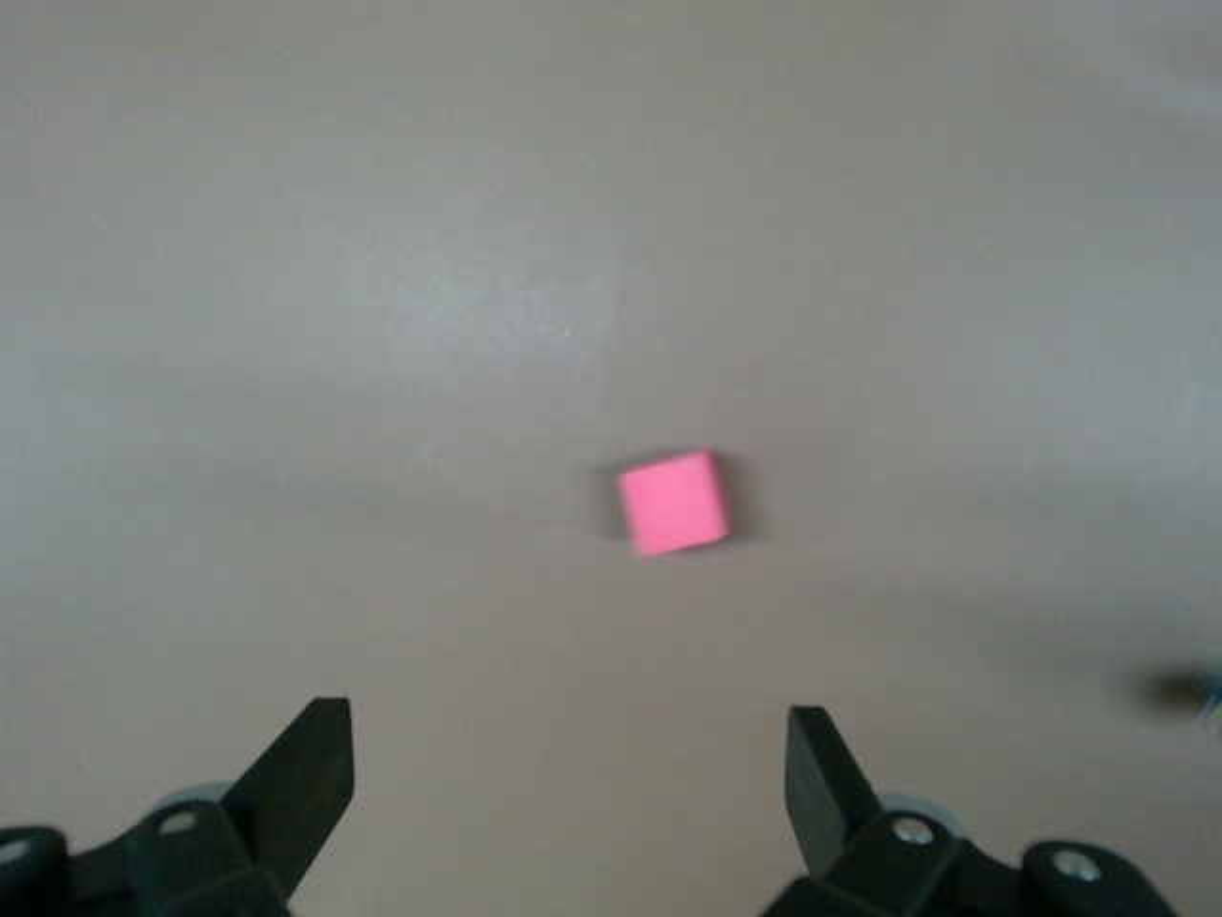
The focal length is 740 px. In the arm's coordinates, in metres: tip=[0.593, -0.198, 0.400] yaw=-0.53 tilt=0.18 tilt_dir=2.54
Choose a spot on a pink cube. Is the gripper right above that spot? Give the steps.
Pink cube: pixel (673, 503)
Where the gripper would land: (695, 519)
Error right in the image ~ -0.015 m
Error up in the image ~ 0.011 m
Image right, in the arm's axes = (cos(yaw), sin(yaw)) = (cos(-0.53), sin(-0.53)) = (0.863, -0.506)
Image up, in the arm's axes = (-sin(yaw), cos(yaw)) = (0.506, 0.863)
Move = error right * image right + error up * image up = -0.015 * (0.863, -0.506) + 0.011 * (0.506, 0.863) = (-0.007, 0.017) m
Target = tip + move = (0.593, -0.198) + (-0.007, 0.017) = (0.586, -0.181) m
Length of the move = sqrt((-0.007)**2 + 0.017**2) = 0.018 m
Lined up (within 0.02 m)? 0.018 < 0.02, so yes
